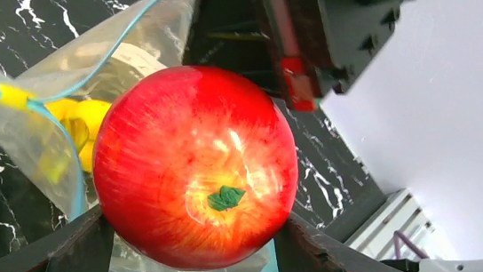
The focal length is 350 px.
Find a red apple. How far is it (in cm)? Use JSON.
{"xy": [195, 174], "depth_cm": 10.4}
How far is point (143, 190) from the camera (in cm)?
10.6
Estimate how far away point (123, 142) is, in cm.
10.8
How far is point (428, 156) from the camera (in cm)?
58.5
